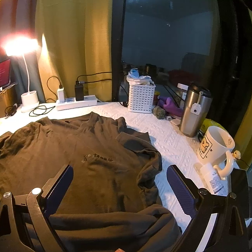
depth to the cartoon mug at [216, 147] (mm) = 222
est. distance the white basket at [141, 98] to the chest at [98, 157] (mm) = 283
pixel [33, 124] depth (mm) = 308
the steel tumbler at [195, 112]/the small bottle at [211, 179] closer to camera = small bottle
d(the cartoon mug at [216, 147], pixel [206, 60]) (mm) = 629
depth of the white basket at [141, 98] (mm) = 443
